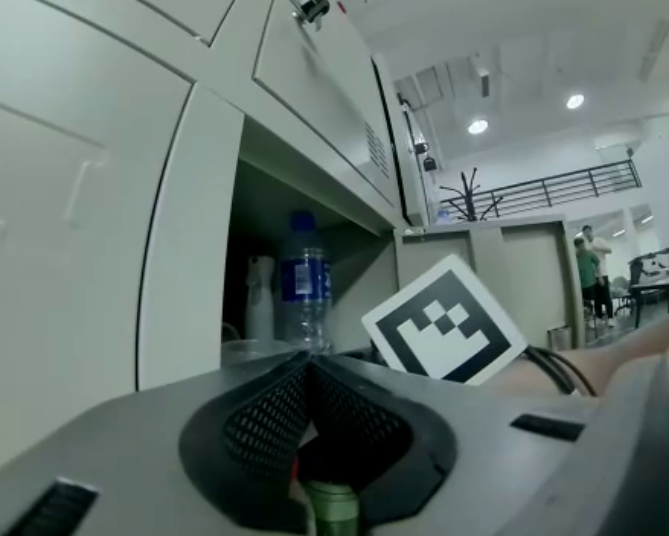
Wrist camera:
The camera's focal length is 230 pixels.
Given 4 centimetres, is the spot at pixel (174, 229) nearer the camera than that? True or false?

false

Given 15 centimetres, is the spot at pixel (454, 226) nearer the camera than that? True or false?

false

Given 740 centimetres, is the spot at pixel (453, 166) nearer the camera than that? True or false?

true

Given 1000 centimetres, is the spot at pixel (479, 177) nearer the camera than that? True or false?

true

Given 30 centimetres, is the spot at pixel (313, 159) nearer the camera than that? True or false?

true

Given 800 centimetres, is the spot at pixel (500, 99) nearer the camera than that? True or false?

true

